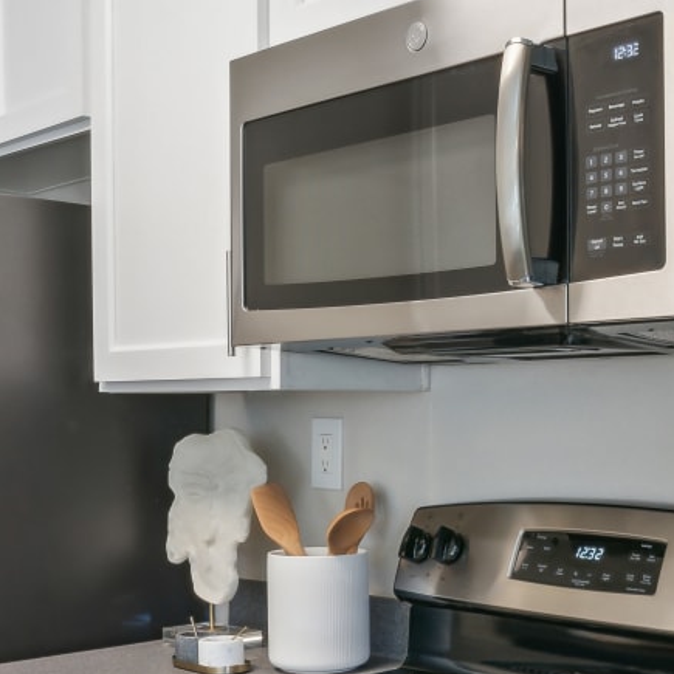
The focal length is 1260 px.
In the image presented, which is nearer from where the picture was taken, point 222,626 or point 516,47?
point 516,47

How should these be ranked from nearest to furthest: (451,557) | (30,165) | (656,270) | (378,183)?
(656,270) → (378,183) → (451,557) → (30,165)

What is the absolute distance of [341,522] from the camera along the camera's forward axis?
6.17ft

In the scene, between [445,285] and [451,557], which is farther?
[451,557]

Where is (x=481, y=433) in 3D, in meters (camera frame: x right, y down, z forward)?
(0.21, 0.15, 1.91)

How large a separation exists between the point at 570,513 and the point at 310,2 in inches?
30.4

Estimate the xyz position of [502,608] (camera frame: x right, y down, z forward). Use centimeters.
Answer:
(23, 38, 176)

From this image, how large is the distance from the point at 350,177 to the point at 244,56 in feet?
0.97

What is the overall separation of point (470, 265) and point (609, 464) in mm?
437

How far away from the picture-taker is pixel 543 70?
134 cm

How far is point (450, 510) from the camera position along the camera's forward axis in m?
1.89

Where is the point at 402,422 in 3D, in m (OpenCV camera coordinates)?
(0.10, 0.14, 2.01)

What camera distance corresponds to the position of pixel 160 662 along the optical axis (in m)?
1.96

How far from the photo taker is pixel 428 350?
1.79m

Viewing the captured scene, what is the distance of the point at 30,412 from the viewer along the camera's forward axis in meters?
2.06

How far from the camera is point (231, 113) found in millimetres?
1766

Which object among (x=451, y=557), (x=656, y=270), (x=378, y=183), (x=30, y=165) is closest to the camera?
(x=656, y=270)

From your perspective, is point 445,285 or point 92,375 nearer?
point 445,285

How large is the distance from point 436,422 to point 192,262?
17.7 inches

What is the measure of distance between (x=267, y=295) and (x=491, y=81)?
440 mm

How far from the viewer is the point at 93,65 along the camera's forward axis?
6.86 feet

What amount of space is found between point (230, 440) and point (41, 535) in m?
0.35

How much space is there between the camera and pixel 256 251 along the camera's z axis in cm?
172
